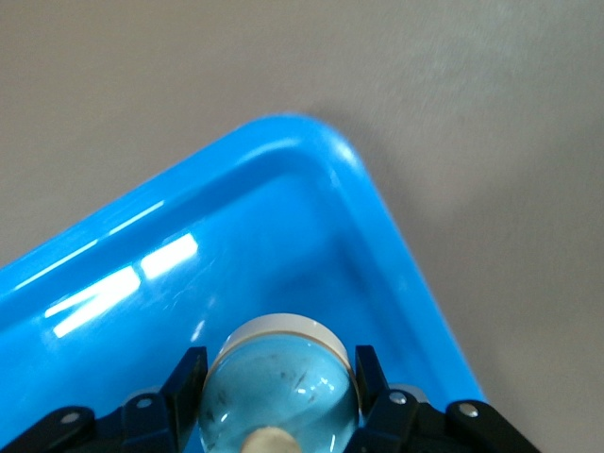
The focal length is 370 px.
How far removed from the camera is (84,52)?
7.40 inches

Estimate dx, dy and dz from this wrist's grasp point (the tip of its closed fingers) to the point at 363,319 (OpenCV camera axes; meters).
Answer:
(0.041, -0.013, 0.023)

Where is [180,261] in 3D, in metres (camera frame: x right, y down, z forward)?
(-0.064, 0.018, 0.189)

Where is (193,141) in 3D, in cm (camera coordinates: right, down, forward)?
(-5.7, -4.5, 18.9)

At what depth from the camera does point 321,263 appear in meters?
0.184

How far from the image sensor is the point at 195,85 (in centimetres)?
18.5

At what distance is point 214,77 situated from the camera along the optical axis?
184 millimetres

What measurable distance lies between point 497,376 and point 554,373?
2.8cm

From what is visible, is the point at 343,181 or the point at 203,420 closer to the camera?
the point at 203,420

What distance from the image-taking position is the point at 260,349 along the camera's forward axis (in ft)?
0.424

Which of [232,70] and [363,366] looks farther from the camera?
[232,70]

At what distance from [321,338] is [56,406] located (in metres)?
0.173

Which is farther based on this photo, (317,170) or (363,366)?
(317,170)

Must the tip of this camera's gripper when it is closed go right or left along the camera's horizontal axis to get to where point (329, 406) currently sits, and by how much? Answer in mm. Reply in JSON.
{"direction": "right", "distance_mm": 19}

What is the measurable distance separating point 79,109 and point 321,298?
162mm

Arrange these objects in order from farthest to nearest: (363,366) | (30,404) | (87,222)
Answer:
(30,404) > (87,222) > (363,366)

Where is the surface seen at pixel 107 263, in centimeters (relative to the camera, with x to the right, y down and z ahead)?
(-10.0, 1.8, 18.5)

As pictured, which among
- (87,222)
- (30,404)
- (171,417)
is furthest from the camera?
(30,404)

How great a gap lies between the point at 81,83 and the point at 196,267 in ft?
0.375

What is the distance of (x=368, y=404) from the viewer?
0.119 m

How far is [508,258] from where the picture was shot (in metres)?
0.183

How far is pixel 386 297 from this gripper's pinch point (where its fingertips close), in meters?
0.062

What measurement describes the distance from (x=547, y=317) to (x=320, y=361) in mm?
132

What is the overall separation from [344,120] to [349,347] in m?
0.116

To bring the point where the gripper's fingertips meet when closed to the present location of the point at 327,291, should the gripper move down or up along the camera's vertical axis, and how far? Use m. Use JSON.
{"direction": "up", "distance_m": 0.028}

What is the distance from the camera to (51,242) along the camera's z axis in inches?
6.40

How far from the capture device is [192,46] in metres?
0.183
